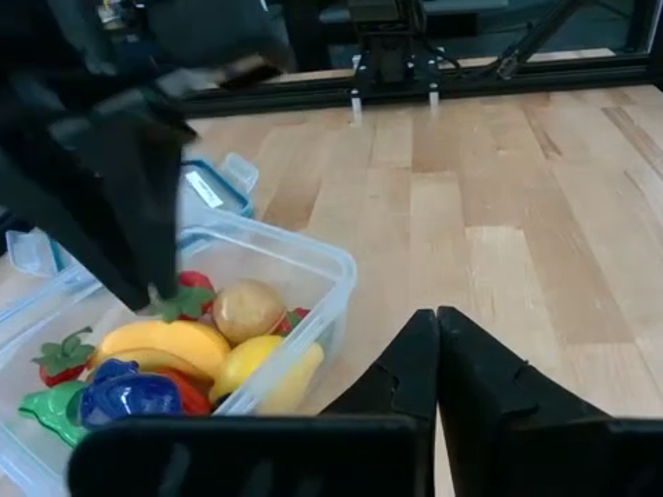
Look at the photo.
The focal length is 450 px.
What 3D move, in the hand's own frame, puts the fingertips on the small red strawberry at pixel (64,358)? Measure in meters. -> left: 0.197 m, then down: 0.085 m, then forward: 0.117 m
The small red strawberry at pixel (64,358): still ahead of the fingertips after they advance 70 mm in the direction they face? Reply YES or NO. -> YES
